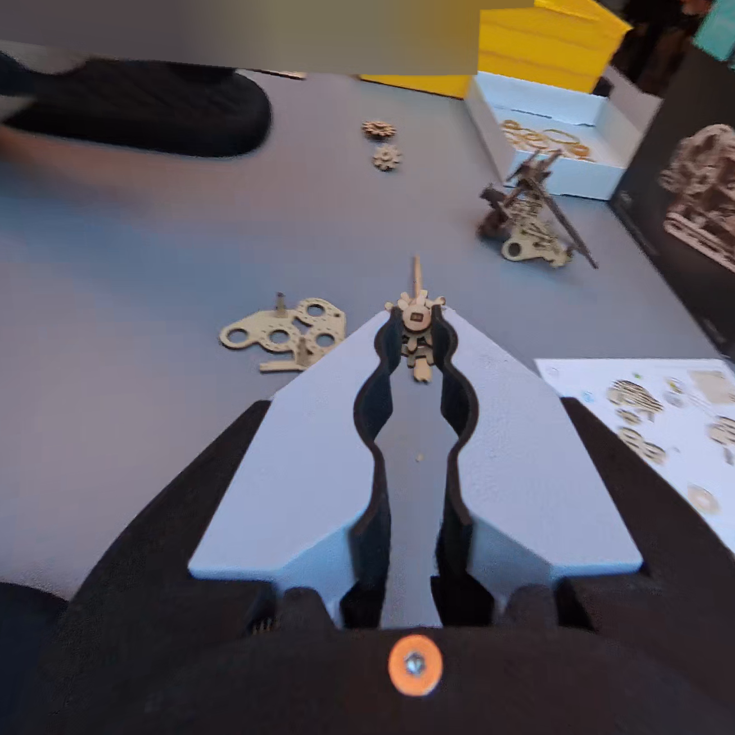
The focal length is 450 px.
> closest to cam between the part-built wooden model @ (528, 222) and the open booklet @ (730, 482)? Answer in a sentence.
Between the open booklet @ (730, 482) and the part-built wooden model @ (528, 222), the nearer to the camera turns out to be the open booklet.
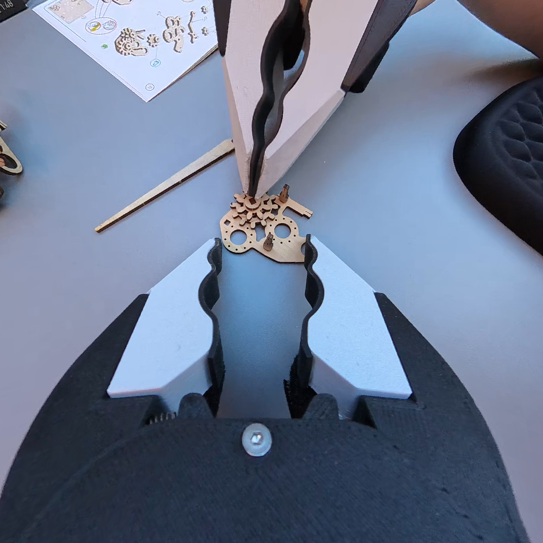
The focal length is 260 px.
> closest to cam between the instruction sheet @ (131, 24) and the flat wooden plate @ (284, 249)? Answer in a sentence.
Between the flat wooden plate @ (284, 249) and the instruction sheet @ (131, 24), the nearer to the camera turns out to be the flat wooden plate.
